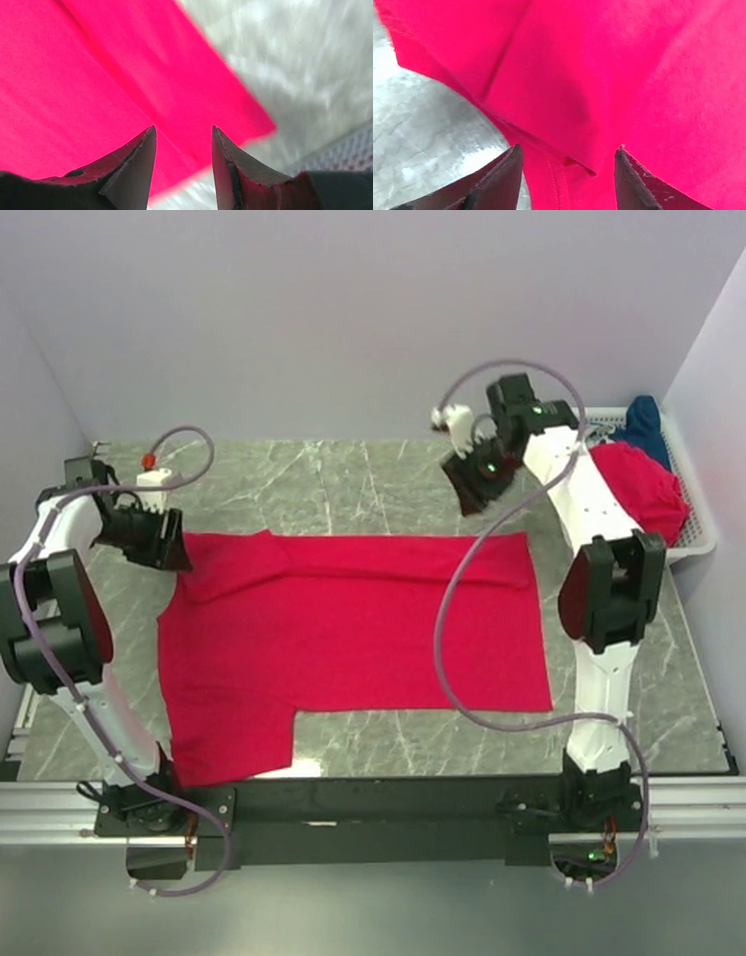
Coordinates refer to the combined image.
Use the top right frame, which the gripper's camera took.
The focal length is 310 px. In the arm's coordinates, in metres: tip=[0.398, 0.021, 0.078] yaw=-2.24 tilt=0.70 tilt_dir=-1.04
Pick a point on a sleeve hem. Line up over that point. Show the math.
Sleeve hem: at (558, 203)
Spot straight below the gripper: (550, 132)
Offset right in the image ≈ 0.009 m
Offset up in the image ≈ -0.061 m
Image right, in the arm's axes = (cos(yaw), sin(yaw)) = (cos(-2.24), sin(-2.24)) = (-0.620, -0.784)
Image up, in the arm's axes = (-sin(yaw), cos(yaw)) = (0.784, -0.620)
Move = offset right × image right + offset up × image up = 0.009 × (-0.620, -0.784) + (-0.061) × (0.784, -0.620) = (-0.053, 0.031) m
Goal = tip + move = (0.398, 0.021) + (-0.053, 0.031) = (0.345, 0.052) m
Distance to move = √((-0.053)² + 0.031²) = 0.061 m
Lined up already (within 0.02 m)? 0.061 ≥ 0.02, so no
